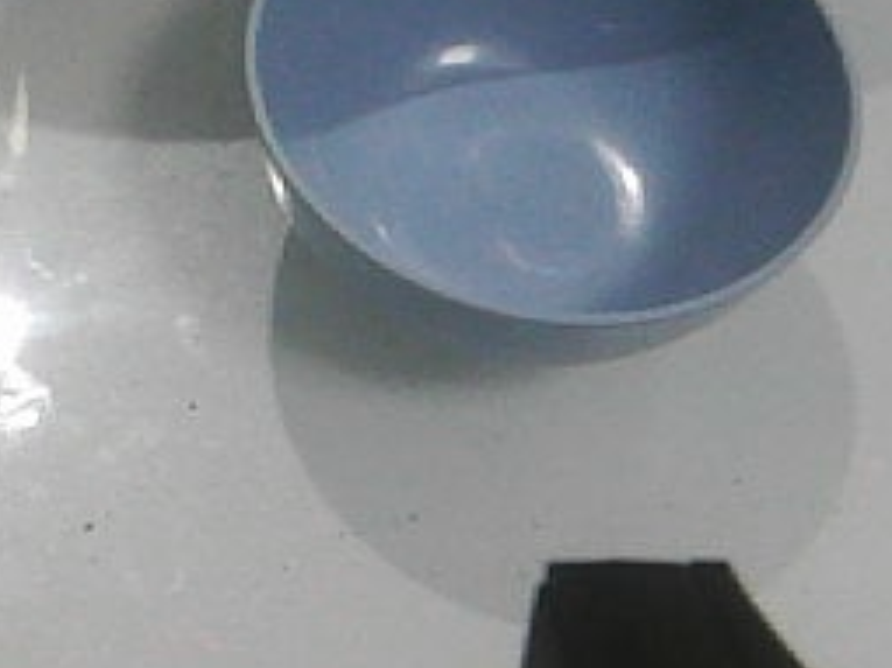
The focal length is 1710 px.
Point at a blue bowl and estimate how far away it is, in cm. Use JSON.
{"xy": [543, 89], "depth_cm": 43.8}
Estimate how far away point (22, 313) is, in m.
0.407
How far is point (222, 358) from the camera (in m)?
0.402
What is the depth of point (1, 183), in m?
0.428
